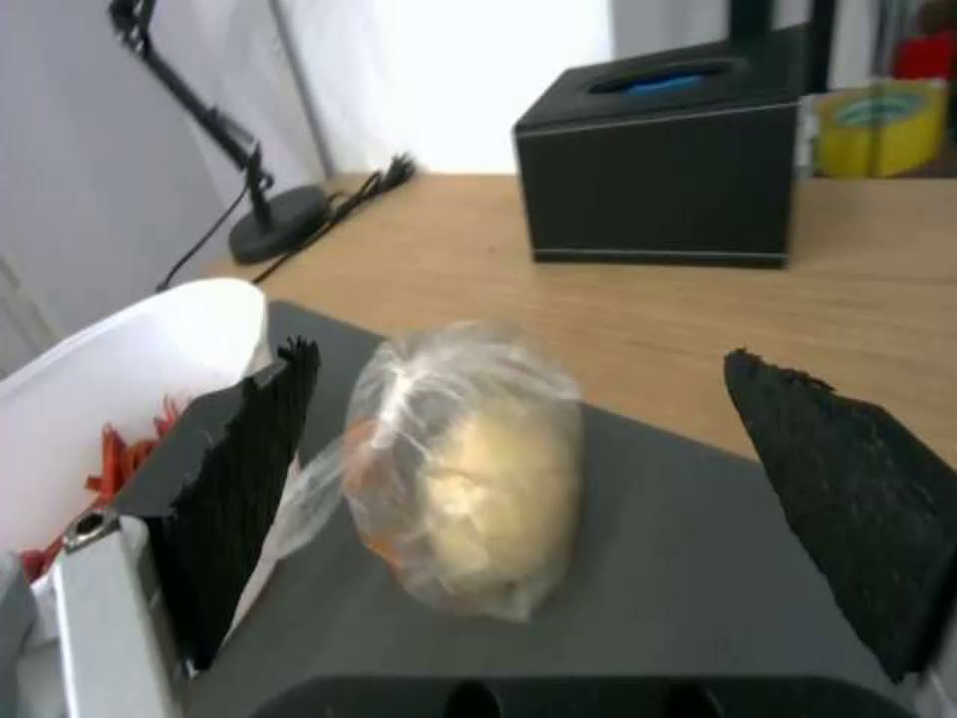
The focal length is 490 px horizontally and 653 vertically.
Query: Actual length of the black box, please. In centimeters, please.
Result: approximately 19.4cm
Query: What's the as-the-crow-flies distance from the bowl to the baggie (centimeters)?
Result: approximately 30.8cm
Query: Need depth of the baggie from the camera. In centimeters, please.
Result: approximately 21.4cm
